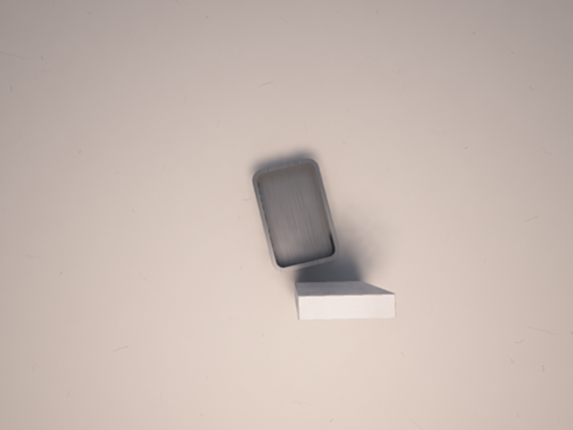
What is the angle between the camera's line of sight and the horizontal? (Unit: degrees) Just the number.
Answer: 85
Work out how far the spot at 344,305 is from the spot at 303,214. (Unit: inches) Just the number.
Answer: 6
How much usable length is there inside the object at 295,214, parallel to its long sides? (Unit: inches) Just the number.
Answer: 4
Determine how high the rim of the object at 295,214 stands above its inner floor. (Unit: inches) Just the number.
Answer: 1
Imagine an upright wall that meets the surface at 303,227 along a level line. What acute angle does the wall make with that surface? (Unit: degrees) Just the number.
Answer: 90
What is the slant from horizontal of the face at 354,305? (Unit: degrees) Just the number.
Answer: 0
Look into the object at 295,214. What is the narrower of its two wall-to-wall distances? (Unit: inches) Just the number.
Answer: 2
